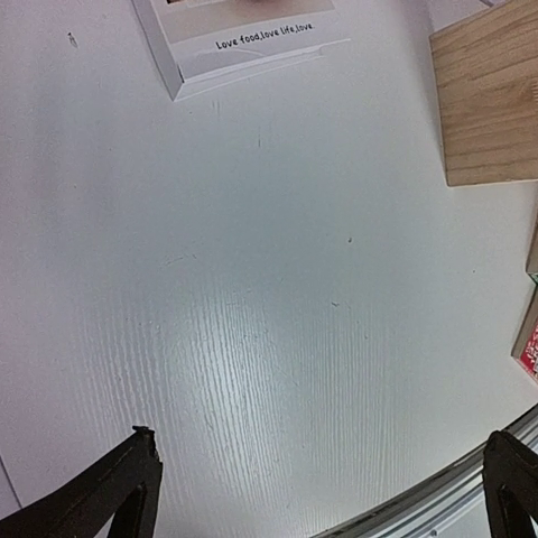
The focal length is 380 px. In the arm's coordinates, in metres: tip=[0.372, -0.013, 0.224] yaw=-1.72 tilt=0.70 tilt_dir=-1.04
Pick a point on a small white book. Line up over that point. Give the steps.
Small white book: pixel (209, 44)
Going straight down, the gripper lands at: (170, 323)
Error right in the image ≈ 0.012 m
Error up in the image ≈ 0.206 m
Image right, in the arm's axes = (cos(yaw), sin(yaw)) = (cos(-1.72), sin(-1.72)) = (-0.149, -0.989)
Image up, in the arm's axes = (-sin(yaw), cos(yaw)) = (0.989, -0.149)
Move = error right × image right + error up × image up = 0.012 × (-0.149, -0.989) + 0.206 × (0.989, -0.149) = (0.202, -0.043) m
New position = tip + move = (0.372, -0.013) + (0.202, -0.043) = (0.574, -0.056) m
Distance to move = √(0.202² + (-0.043)²) = 0.207 m
Lined up before moving (within 0.02 m)? 0.207 ≥ 0.02, so no
